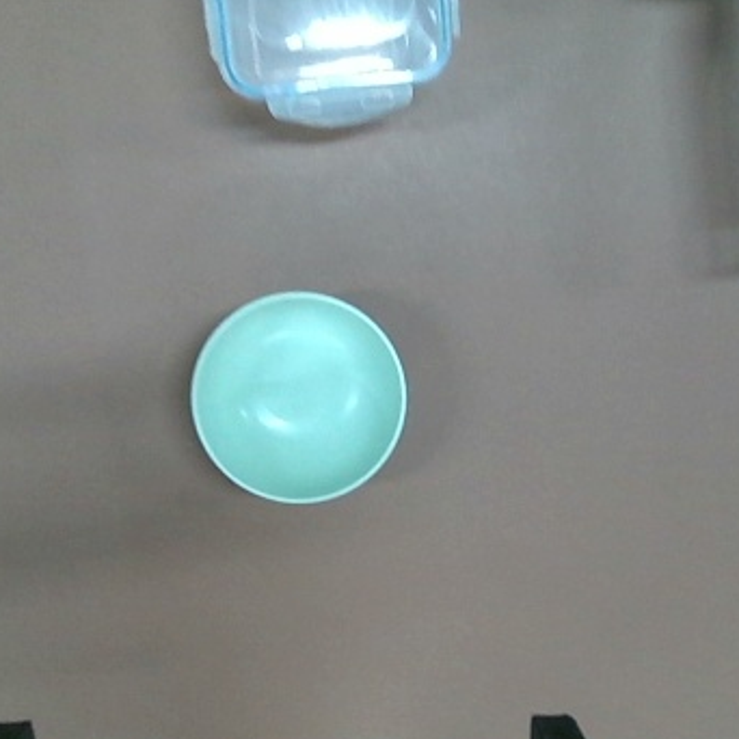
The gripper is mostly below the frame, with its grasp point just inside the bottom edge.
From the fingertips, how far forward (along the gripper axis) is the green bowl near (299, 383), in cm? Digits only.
39.9
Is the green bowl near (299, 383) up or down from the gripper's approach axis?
up
